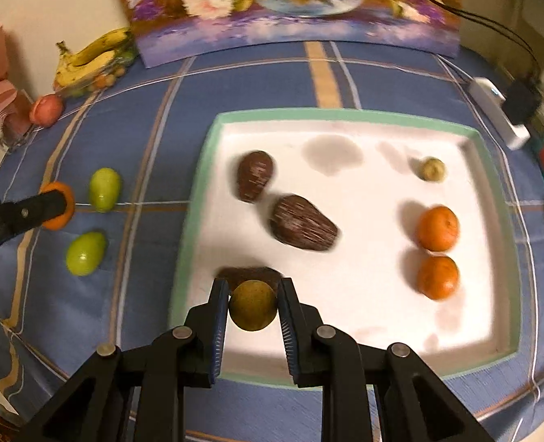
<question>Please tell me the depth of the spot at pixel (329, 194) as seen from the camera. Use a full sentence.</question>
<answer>The z-distance from the camera to the spot at pixel (329, 194) is 21.4 centimetres.</answer>
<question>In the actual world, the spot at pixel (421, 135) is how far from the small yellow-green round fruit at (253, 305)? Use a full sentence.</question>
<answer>Measured point to point, the spot at pixel (421, 135) and the small yellow-green round fruit at (253, 305) are 24.2 centimetres apart.</answer>
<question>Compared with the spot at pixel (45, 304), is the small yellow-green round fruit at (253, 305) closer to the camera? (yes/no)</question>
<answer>yes</answer>
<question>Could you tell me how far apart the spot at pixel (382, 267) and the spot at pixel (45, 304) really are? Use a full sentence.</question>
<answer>The real-world distance between the spot at pixel (382, 267) and the spot at pixel (45, 304) is approximately 37.0 centimetres.</answer>
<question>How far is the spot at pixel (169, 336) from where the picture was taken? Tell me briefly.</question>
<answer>The spot at pixel (169, 336) sits 7.1 centimetres from the camera.</answer>
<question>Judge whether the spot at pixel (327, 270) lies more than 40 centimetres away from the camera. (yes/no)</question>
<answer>no</answer>
